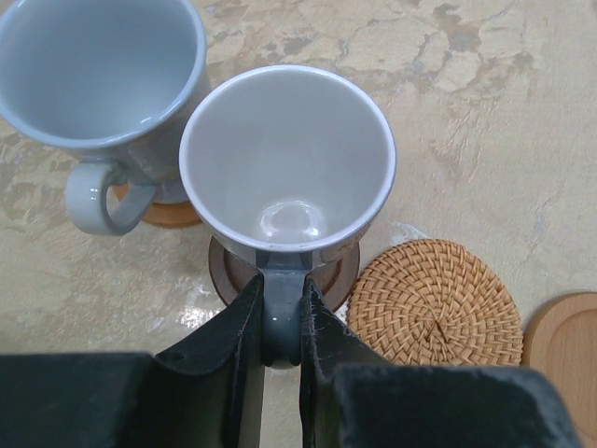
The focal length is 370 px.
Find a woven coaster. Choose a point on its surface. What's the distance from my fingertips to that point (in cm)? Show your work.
Where the fingertips would meet: at (284, 287), depth ≈ 14.8 cm
Woven coaster: at (427, 305), depth ≈ 20.7 cm
Ahead = object depth - fingertip depth = 20.7 - 14.8 = 5.9 cm
Right of the fingertips ≈ 7.8 cm
Down from the fingertips ≈ 2.0 cm
Distance = √(ahead² + right² + down²) = √(5.9² + 7.8² + 2.0²) = 10.0 cm
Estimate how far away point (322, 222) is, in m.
0.161
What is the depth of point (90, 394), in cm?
3.1
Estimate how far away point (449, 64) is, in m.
0.264
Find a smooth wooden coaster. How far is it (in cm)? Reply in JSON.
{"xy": [561, 338], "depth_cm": 20.1}
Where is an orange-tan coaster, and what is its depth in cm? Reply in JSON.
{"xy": [162, 215], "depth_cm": 22.2}
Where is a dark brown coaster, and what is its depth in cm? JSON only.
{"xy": [230, 273], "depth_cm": 21.2}
